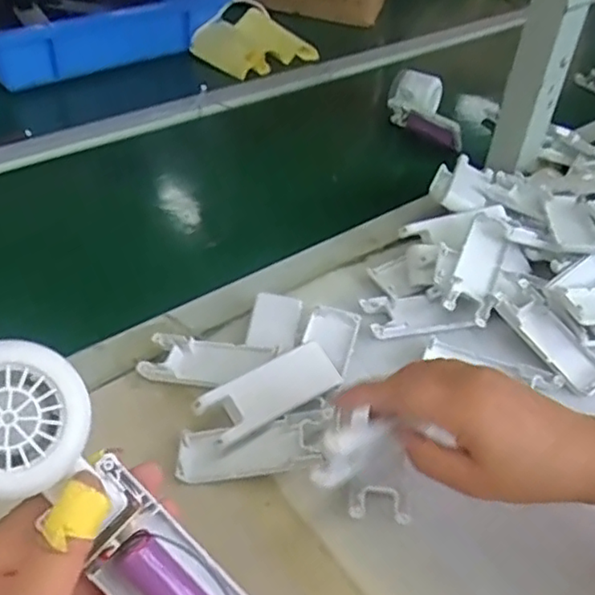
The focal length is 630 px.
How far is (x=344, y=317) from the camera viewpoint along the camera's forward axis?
1.633 ft

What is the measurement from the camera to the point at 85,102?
908 millimetres

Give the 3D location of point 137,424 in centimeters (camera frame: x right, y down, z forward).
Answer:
(-11.4, 9.1, 45.1)

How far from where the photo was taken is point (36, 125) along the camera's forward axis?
2.925 feet

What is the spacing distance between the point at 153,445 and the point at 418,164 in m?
0.53

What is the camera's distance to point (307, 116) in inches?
50.01

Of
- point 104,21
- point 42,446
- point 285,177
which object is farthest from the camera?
point 285,177

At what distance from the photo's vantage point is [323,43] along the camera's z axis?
1143 millimetres

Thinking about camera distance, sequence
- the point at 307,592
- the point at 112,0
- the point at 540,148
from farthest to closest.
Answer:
the point at 112,0 → the point at 540,148 → the point at 307,592

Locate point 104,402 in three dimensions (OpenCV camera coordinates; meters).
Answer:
(-0.144, 0.078, 0.469)

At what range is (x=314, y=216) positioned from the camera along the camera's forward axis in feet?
4.58

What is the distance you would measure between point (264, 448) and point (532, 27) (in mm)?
484

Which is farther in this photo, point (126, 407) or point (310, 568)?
point (126, 407)

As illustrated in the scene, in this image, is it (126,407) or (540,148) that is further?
(540,148)

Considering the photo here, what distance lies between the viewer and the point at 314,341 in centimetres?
47.2

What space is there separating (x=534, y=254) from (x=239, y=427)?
31.6 centimetres

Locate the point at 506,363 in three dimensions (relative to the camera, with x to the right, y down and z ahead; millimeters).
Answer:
(166, 52, 504)

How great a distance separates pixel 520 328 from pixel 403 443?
199 mm

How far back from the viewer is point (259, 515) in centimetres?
40.4

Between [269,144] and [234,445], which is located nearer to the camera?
[234,445]

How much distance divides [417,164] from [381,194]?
16.89 inches

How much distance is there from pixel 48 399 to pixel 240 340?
0.27m

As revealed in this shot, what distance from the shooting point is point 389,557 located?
0.39 meters
